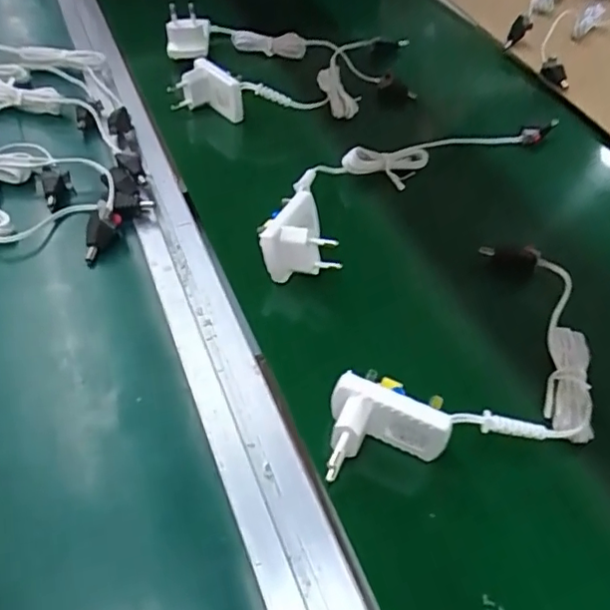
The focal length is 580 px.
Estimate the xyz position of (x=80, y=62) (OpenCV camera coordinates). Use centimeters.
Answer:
(-21.6, -23.3, 56.1)

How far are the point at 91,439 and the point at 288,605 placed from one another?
0.13 metres

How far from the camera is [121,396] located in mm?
320

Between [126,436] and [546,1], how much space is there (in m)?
0.74

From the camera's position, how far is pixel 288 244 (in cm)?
37.1

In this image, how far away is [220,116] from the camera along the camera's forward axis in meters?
0.53

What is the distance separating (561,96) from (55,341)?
53.4cm

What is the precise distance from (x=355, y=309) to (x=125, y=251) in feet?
0.70

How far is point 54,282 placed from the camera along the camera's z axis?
0.38 meters

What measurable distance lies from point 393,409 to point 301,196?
0.559ft

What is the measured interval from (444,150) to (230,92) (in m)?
0.19

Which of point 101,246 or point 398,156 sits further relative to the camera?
point 398,156

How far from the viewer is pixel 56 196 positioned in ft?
1.41

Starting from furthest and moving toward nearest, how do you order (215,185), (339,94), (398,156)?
(215,185) > (339,94) > (398,156)

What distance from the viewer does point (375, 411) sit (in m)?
0.29

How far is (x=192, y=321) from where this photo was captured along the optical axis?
1.199 ft

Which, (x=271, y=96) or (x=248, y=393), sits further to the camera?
(x=271, y=96)

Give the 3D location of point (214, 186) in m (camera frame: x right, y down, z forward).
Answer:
(-0.096, -0.126, 0.621)

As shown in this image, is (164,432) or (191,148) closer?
(164,432)

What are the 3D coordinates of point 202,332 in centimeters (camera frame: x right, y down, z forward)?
(-6.3, 1.7, 36.3)

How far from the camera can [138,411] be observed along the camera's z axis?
0.31 metres

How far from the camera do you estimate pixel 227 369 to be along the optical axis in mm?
338

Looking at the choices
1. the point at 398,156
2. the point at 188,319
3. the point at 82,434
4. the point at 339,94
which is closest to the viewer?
the point at 82,434
